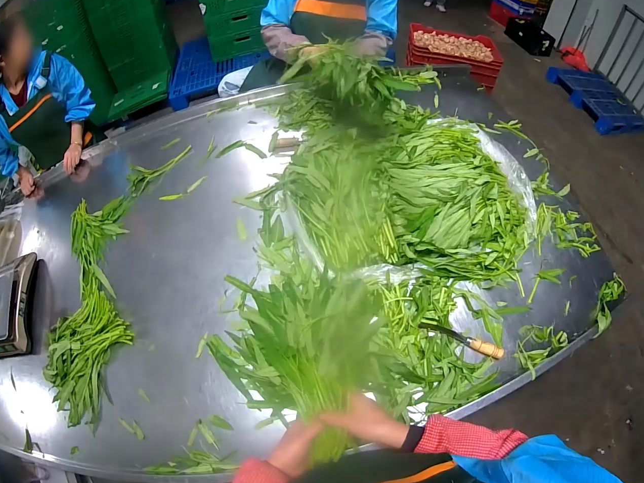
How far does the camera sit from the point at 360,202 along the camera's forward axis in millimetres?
648

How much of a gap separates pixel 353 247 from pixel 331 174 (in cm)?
17.6

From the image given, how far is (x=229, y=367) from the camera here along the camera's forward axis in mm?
600

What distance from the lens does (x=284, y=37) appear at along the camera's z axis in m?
0.84

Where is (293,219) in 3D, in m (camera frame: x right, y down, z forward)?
(-0.068, -0.052, 0.734)

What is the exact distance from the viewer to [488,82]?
152.3cm

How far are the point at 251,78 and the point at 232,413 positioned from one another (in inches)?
40.08

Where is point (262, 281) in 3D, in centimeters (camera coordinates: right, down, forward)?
(-13.7, 9.1, 69.3)

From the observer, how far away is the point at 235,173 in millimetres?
859

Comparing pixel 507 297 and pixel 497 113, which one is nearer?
pixel 507 297

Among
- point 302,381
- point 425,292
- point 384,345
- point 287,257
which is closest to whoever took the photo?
point 302,381

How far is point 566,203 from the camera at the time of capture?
0.74 m

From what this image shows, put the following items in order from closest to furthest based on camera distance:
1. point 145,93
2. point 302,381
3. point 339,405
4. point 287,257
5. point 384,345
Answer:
point 339,405, point 302,381, point 384,345, point 287,257, point 145,93

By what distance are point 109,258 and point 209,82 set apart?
1.95 m

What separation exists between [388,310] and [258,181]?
48.7cm

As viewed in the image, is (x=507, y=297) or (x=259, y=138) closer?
(x=507, y=297)

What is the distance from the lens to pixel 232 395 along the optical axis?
0.57 m

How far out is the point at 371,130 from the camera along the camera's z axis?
0.76m

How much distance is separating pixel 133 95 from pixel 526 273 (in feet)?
9.43

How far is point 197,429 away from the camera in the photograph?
53.7cm

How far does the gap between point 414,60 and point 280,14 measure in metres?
1.00

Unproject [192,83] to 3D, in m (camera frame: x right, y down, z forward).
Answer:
(-1.092, -1.251, 2.140)
